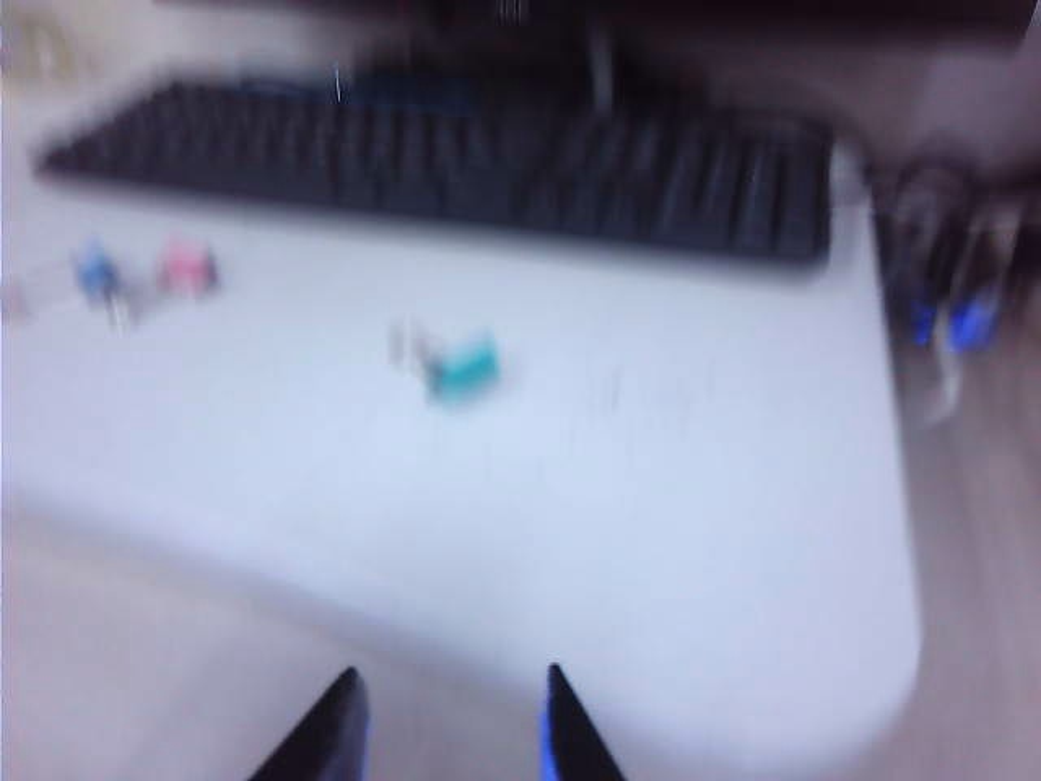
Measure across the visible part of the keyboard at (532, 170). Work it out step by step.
True span: about 41.9 cm
Opposite edges: (84, 134), (829, 194)
Span in pixels = sqrt((829 - 84)^2 + (194 - 134)^2) = 747 px
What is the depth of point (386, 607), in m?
0.197
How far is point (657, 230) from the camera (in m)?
0.347
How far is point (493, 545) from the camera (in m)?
0.212
